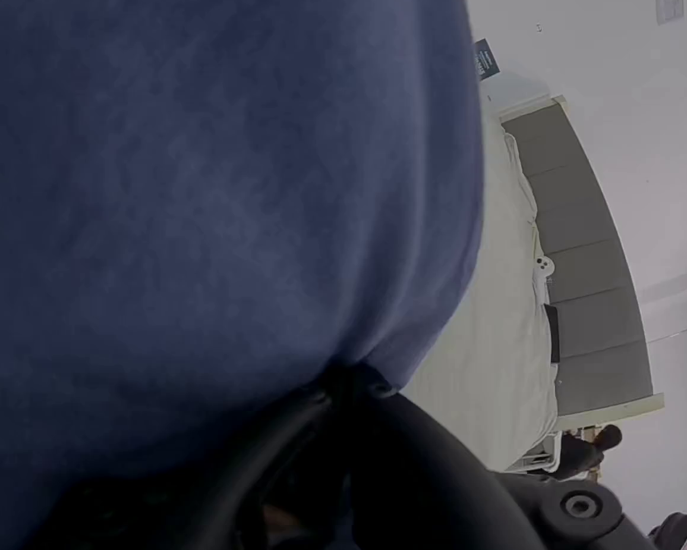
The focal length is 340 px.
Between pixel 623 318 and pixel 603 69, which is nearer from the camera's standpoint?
pixel 623 318

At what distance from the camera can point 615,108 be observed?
1125 mm

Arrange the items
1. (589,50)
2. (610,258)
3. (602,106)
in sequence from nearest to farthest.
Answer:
(610,258)
(589,50)
(602,106)

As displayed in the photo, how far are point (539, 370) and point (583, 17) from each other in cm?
122.7

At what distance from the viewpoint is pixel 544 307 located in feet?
2.681

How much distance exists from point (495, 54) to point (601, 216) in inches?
28.13

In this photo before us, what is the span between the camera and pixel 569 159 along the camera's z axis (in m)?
0.985

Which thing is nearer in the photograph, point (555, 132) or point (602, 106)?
point (555, 132)

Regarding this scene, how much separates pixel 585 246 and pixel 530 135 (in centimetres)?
50.4

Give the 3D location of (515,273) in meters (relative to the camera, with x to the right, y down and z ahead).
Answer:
(0.308, 0.006, 0.559)

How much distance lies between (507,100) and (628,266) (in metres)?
0.860

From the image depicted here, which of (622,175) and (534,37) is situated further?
(622,175)

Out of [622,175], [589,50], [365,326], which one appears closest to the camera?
[365,326]

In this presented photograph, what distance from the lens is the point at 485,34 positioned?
3.072ft

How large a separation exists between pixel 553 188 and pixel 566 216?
0.383 feet

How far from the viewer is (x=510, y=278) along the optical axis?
0.516 metres

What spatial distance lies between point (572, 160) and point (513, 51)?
1.562 ft

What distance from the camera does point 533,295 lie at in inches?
28.20

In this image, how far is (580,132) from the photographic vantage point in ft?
4.270

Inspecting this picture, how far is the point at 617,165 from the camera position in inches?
57.15

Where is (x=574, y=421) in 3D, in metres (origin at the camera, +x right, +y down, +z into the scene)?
(0.630, 0.429, 0.747)

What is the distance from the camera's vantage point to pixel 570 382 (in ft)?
2.559

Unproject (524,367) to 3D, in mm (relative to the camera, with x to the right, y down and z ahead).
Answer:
(305, 167, 515)
